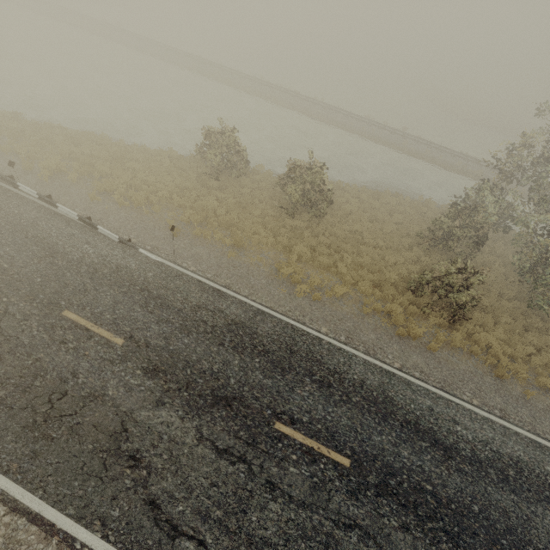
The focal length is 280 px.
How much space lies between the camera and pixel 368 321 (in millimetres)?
11555

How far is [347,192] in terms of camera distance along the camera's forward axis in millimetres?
19828

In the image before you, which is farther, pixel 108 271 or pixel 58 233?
pixel 58 233

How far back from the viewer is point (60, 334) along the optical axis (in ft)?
26.8

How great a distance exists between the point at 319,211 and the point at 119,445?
1314 cm

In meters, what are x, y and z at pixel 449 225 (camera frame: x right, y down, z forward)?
(9.67, -2.73, 15.21)

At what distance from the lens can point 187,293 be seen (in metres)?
10.3

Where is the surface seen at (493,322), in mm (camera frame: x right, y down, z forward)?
(10159, 2215, 12773)

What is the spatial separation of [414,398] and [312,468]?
4.41 meters

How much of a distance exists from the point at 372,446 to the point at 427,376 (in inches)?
154

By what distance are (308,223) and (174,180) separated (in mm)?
8218

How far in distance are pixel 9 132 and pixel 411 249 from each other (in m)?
23.8

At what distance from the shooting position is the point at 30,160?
46.7 ft

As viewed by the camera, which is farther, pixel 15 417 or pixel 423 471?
pixel 423 471

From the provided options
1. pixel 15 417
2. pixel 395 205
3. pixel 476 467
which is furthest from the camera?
pixel 395 205

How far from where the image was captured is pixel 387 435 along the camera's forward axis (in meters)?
8.21

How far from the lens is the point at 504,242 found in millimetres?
19281

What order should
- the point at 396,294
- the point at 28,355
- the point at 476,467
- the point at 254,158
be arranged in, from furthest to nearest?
the point at 254,158, the point at 396,294, the point at 476,467, the point at 28,355

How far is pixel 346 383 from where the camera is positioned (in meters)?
9.12

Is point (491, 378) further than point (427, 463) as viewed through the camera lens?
Yes
